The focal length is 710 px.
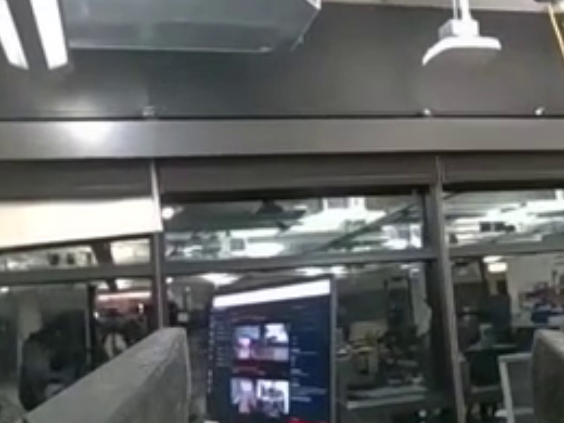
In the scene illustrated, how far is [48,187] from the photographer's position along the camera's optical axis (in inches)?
136.17

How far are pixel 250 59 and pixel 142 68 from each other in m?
0.56

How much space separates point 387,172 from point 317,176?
391 mm

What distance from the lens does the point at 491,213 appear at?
4.01m

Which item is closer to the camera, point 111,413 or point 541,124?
point 111,413

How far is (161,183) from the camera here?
3572mm

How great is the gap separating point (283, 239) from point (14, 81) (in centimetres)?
154.2

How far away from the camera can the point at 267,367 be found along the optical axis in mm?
1414

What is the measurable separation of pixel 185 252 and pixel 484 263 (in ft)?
5.56

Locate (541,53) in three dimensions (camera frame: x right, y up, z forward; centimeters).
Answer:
(150.0, 91.3, 402.8)

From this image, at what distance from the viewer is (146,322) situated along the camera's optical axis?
3.55 meters

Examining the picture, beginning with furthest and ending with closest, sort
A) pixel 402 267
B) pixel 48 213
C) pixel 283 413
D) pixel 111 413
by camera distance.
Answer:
pixel 402 267, pixel 48 213, pixel 283 413, pixel 111 413

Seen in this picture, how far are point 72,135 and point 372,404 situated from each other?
2.05 metres

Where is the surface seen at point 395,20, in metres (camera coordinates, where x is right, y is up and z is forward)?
(0.630, 1.048, 3.877)

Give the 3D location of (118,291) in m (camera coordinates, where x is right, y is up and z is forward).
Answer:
(-0.820, -0.406, 3.545)

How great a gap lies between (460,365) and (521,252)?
30.25 inches

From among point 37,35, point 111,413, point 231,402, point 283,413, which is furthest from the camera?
point 37,35

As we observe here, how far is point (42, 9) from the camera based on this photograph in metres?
2.05

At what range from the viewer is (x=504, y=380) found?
11.533ft

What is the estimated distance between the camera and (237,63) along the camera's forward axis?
3661mm

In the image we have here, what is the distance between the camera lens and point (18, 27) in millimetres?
2153

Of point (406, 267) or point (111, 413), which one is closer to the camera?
point (111, 413)
